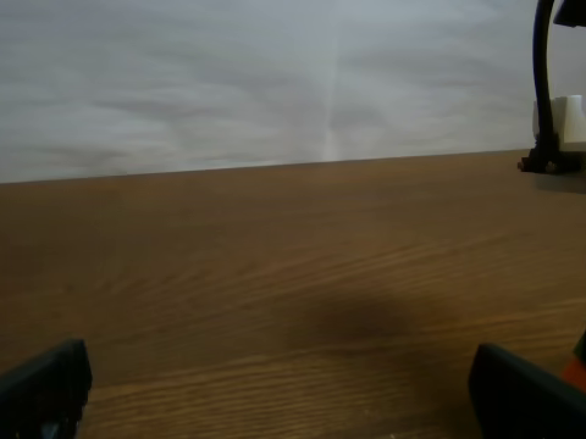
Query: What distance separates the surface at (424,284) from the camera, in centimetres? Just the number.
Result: 41.2
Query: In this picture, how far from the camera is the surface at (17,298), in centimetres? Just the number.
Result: 35.5
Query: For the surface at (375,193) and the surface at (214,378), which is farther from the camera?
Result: surface at (375,193)
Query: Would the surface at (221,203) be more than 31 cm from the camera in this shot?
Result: yes
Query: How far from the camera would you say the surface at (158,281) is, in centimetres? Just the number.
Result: 39.0
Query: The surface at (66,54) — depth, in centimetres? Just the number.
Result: 49.6
